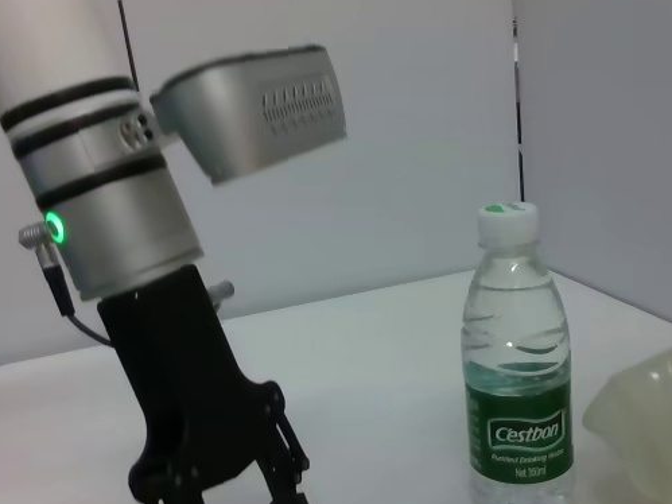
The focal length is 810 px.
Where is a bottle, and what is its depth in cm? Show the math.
Location: (516, 329)
Edge pixels: (464, 366), (570, 360)
Size in the image = √((570 − 464)² + (366 − 360)²) = 106 px
Real size ≈ 5.8 cm
Depth = focal length × real size / size in the image = 810 × 5.8 / 106 = 44.3 cm
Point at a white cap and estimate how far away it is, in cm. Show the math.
Location: (507, 224)
Edge pixels: (478, 227), (537, 222)
Size in the image = √((537 − 478)² + (227 − 222)²) = 59 px
Real size ≈ 3.1 cm
Depth = focal length × real size / size in the image = 810 × 3.1 / 59 = 42.6 cm
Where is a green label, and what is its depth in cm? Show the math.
Location: (519, 433)
Edge pixels: (470, 436), (569, 431)
Size in the image = √((569 − 470)² + (436 − 431)²) = 99 px
Real size ≈ 5.5 cm
Depth = focal length × real size / size in the image = 810 × 5.5 / 99 = 45.0 cm
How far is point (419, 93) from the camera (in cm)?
88.3
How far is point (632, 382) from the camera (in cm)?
51.4
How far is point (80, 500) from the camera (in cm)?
54.1
